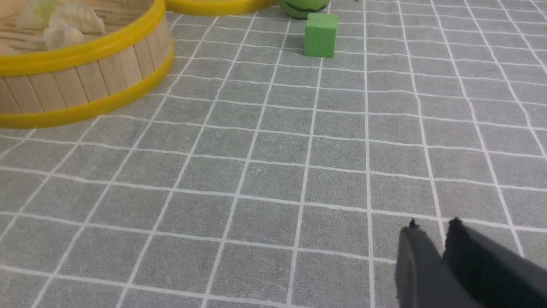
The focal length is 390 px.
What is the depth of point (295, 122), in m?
0.353
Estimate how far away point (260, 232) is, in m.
0.263
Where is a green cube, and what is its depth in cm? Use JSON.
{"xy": [320, 35], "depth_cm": 42.3}
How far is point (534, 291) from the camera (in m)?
0.078
